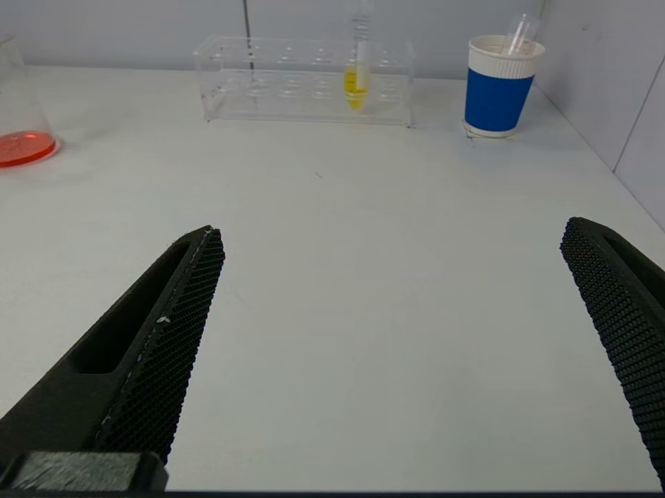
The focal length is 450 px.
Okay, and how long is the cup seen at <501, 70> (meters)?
close to 0.110 meters
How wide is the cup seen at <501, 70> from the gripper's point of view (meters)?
I'd estimate 0.063 meters.
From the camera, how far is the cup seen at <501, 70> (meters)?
0.448 meters or so.
